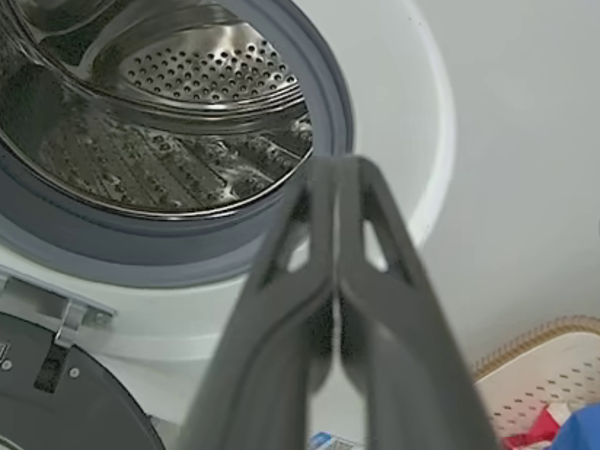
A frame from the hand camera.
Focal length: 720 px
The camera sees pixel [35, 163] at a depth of 0.674 m.
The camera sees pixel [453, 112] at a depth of 0.504 m.
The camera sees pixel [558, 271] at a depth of 0.621 m.
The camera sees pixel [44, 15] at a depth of 0.871 m.
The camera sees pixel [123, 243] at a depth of 0.679 m.
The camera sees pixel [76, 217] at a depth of 0.675 m.
